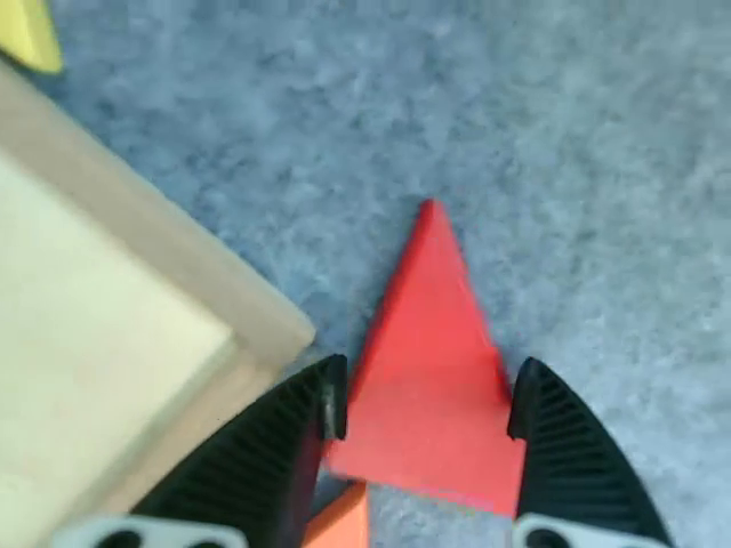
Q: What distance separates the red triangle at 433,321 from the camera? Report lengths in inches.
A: 4.5 inches
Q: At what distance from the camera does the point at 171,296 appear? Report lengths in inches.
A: 4.6 inches
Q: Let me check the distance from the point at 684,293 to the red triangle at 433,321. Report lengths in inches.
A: 2.4 inches
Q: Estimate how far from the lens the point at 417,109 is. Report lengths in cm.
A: 10.7 centimetres
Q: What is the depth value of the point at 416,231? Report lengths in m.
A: 0.115 metres
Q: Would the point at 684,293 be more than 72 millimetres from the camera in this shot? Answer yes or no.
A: yes
